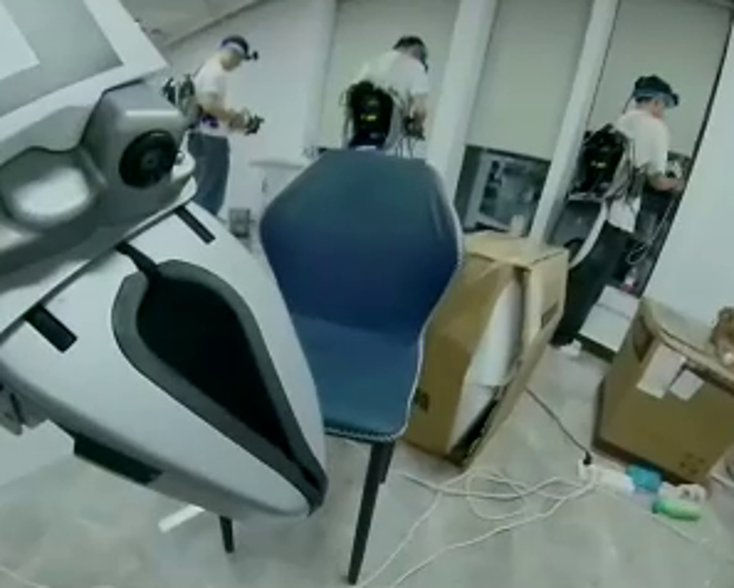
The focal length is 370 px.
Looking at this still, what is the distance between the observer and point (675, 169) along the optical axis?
2032mm

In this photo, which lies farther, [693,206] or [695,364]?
[693,206]

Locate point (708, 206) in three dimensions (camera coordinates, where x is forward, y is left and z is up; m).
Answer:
(1.873, -2.026, 0.705)

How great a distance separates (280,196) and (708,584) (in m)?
1.727

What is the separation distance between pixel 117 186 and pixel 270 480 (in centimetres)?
9.8

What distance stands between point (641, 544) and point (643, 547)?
0.039 ft

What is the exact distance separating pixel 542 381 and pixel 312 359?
58.89 inches

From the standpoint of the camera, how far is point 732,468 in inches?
48.75

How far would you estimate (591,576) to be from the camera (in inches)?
28.50

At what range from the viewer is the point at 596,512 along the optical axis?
3.154 ft

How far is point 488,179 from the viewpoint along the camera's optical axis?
308.9 centimetres

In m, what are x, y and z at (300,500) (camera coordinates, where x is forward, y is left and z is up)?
(0.111, 0.024, -0.067)

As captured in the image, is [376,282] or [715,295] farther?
[715,295]

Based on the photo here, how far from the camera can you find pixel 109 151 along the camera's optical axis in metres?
0.098

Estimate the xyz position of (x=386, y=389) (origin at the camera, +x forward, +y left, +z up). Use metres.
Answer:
(0.710, -0.037, -0.181)

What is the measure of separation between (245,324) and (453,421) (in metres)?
1.038

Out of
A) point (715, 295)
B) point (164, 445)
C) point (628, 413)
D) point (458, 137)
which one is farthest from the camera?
point (458, 137)

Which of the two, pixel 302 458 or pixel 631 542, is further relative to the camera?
pixel 631 542

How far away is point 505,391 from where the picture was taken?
3.134 feet

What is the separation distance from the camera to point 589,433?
1403 millimetres

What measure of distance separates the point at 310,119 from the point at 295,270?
3666 mm

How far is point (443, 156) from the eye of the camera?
3.201 metres

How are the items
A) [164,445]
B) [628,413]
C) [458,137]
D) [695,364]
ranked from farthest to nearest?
[458,137] > [628,413] > [695,364] > [164,445]
